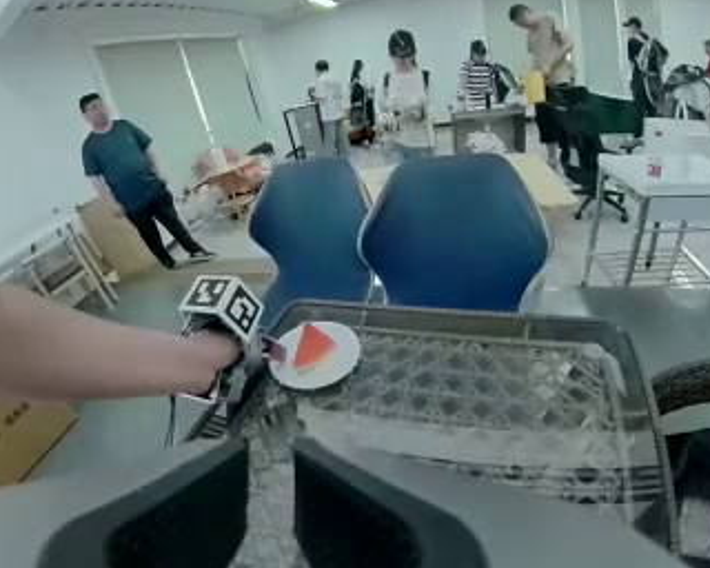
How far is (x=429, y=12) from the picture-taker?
16.091 feet

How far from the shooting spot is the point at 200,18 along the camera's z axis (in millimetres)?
3808

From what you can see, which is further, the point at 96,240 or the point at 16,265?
the point at 96,240

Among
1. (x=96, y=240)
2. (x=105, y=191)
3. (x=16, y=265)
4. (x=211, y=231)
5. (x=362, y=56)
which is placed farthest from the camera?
(x=362, y=56)

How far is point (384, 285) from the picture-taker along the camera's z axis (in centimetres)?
92.9

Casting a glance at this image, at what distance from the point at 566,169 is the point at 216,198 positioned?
3.989 metres

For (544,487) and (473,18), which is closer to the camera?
(544,487)

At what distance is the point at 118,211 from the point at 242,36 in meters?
4.469

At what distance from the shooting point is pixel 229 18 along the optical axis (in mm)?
4407

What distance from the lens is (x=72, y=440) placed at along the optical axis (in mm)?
1156

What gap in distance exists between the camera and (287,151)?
605.0 cm

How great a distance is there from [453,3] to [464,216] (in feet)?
20.469

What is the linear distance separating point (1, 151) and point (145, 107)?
1.941 m

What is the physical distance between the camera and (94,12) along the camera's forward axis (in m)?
2.233

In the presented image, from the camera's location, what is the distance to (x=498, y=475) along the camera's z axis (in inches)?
13.92

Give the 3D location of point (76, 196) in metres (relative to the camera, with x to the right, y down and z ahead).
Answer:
(-2.571, -0.855, 2.403)

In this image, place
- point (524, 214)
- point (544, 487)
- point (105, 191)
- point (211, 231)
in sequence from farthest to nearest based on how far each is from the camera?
point (211, 231)
point (105, 191)
point (524, 214)
point (544, 487)

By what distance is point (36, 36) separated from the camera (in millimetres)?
1732

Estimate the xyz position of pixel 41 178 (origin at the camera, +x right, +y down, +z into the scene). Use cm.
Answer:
(-267.4, -95.5, 203.9)

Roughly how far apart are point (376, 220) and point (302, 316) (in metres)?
0.328

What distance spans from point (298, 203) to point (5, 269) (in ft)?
7.420

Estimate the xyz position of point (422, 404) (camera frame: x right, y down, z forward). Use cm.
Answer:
(9.7, 16.5, 45.6)

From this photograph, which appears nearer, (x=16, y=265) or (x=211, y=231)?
(x=16, y=265)
